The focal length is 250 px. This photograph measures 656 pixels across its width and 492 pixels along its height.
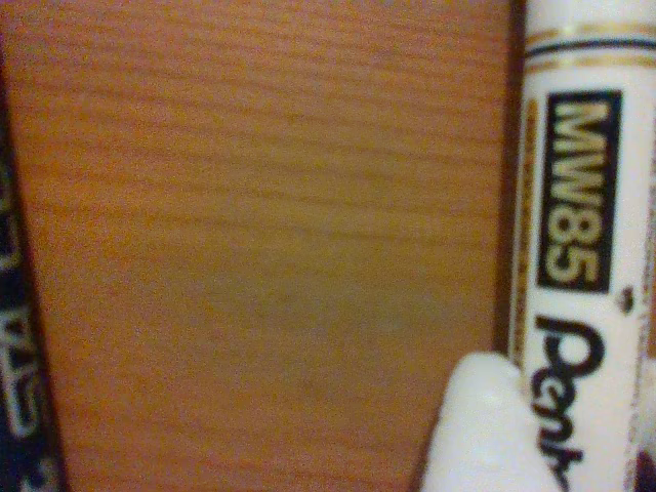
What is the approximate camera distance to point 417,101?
7.7 centimetres

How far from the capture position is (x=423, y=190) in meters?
0.080

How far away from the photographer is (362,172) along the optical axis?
3.12 inches

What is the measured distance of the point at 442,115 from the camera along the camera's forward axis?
0.077m

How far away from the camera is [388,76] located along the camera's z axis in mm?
76

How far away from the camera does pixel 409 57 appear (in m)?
0.075

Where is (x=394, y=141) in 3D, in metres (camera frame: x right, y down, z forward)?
(0.023, -0.032, 0.078)

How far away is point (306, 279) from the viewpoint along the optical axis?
83 mm

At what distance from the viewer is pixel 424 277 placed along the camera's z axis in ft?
0.271

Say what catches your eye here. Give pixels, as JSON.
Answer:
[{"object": "white marker", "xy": [578, 256]}]
